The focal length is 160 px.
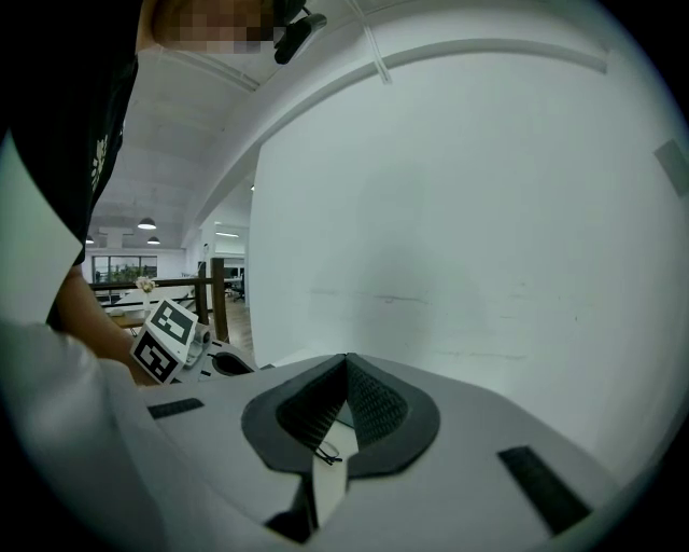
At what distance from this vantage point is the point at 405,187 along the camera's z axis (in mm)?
468

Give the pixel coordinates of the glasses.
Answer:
(328, 452)

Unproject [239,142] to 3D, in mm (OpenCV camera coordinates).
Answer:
(-1090, -1327, 1201)

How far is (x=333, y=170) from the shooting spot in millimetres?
623

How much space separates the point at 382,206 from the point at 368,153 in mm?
235

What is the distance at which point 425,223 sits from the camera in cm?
44.1

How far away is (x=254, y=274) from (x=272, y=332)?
1.315ft

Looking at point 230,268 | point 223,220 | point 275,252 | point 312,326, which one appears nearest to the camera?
point 312,326

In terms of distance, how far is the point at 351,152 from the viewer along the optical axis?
574 millimetres

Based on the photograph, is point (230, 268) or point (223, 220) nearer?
point (223, 220)

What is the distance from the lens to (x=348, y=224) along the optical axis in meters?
0.588

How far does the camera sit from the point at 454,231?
39.7 cm

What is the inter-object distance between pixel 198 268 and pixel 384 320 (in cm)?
354.8

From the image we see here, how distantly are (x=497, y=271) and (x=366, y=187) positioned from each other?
0.493 m

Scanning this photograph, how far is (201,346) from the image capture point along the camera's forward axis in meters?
0.171

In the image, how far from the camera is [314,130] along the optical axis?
68.9 centimetres

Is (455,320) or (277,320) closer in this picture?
(455,320)

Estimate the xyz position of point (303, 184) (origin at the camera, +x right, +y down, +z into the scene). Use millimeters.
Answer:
(-215, -434, 725)
